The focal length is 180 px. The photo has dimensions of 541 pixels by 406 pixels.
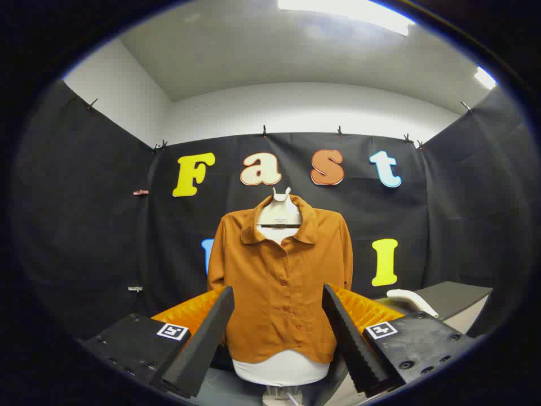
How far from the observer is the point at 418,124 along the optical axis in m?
1.299

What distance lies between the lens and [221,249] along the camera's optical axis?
0.539 metres

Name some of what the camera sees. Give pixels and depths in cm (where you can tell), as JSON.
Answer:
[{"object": "bright ceiling light", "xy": [349, 12]}, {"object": "white steamer", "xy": [412, 299], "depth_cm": 36.1}, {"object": "dark table", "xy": [450, 295]}, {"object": "shirt", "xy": [280, 281], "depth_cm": 48.5}, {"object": "mannequin", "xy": [282, 370]}]

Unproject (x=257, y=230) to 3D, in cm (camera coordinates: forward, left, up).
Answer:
(52.7, 3.7, -9.2)

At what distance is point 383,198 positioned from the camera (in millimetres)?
973

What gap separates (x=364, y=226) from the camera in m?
0.944

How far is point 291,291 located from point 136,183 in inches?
42.46

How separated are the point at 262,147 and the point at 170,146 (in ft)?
2.152

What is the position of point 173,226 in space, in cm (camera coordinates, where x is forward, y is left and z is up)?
(94.3, 55.2, -14.6)

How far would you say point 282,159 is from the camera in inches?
42.63

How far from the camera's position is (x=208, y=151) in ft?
3.639

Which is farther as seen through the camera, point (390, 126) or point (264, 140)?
point (390, 126)

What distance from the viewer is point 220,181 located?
103.6 cm

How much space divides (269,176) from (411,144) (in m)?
1.189

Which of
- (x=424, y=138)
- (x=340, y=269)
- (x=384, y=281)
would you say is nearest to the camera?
(x=340, y=269)

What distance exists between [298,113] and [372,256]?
4.524 ft

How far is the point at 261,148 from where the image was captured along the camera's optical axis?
1.120 m

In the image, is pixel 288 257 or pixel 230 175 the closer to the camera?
pixel 288 257
